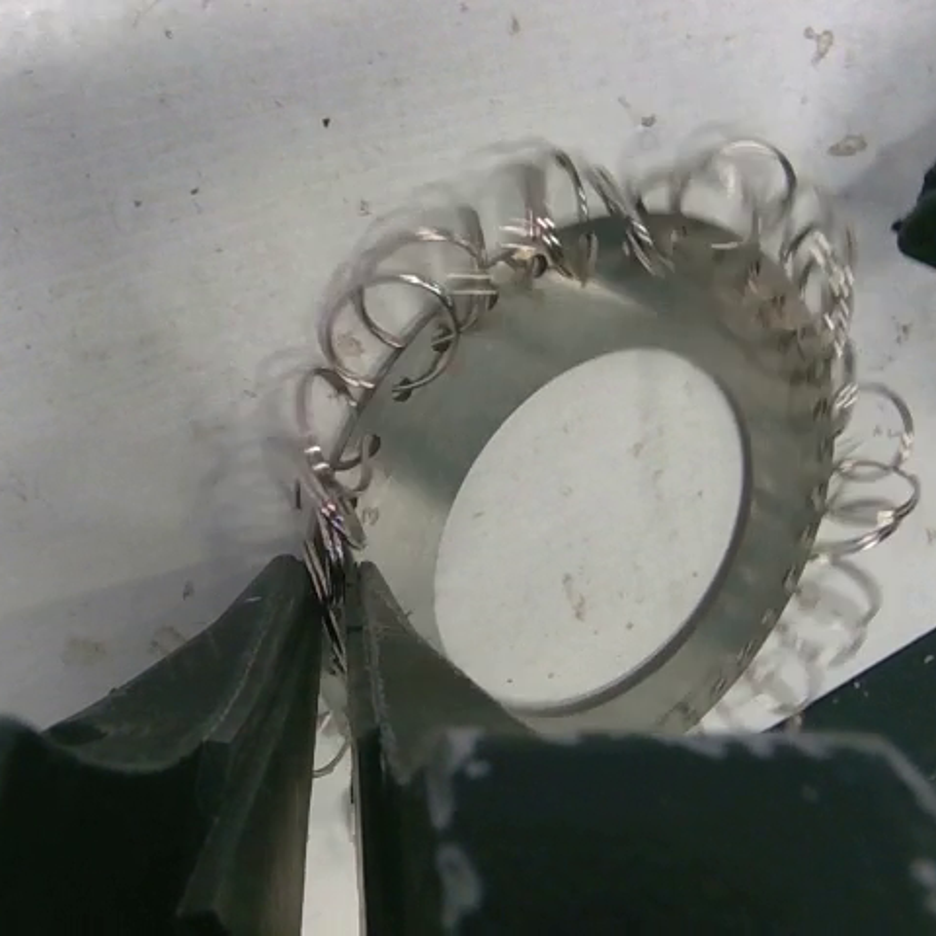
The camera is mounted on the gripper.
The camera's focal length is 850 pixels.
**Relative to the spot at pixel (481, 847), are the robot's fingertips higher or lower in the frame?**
Higher.

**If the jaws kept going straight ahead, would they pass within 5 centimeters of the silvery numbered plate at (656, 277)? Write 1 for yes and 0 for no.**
0

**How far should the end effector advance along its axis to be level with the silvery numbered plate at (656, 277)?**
Approximately 58 millimeters.

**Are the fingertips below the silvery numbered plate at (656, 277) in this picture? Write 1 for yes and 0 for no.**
1.

